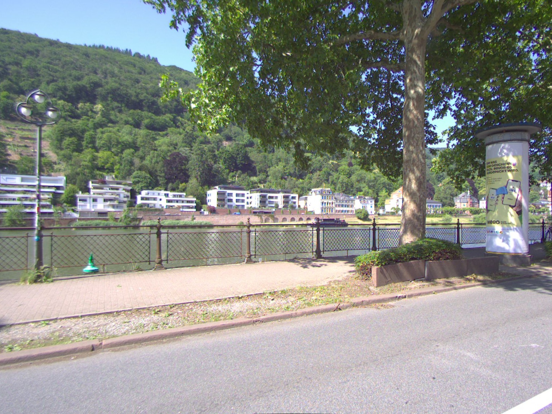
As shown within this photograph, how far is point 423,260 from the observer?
771cm

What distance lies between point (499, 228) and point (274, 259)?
286 inches

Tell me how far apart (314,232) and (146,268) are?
5.25 meters

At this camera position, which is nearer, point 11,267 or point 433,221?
point 11,267

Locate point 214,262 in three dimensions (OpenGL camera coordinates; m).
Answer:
(-1.77, -1.53, -9.89)

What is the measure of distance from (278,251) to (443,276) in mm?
4781

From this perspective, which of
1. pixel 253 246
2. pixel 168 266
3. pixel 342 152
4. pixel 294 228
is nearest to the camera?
pixel 168 266

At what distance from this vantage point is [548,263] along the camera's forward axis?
10.3 meters

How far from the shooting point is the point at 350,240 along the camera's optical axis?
467 inches

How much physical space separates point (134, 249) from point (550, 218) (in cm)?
2166

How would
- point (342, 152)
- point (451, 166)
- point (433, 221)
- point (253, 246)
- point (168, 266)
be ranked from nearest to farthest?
point (168, 266), point (253, 246), point (433, 221), point (342, 152), point (451, 166)

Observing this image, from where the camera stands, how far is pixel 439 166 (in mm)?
21864

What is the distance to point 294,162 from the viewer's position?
10.8 m

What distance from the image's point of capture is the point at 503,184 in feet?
34.1

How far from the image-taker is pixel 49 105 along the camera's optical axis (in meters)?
7.64

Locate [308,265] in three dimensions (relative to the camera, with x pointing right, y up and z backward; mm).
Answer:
(885, -1531, -9156)

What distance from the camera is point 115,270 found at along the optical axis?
852 cm

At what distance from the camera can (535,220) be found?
18.1 m

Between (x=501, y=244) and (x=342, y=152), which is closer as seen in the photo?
(x=501, y=244)

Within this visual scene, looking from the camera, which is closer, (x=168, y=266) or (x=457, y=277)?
(x=457, y=277)

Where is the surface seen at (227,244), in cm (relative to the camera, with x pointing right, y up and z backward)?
(-139, -105, -996)

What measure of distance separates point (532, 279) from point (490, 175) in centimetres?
394

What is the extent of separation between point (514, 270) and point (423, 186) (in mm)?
3338
